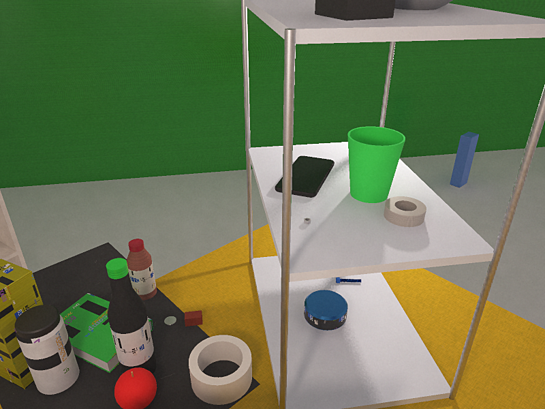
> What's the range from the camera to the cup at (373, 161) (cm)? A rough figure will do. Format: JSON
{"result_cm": 64}
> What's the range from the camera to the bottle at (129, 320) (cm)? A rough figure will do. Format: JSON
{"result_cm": 68}
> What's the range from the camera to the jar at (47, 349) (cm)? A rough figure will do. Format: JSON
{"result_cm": 67}
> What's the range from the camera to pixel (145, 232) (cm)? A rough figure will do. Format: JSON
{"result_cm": 258}
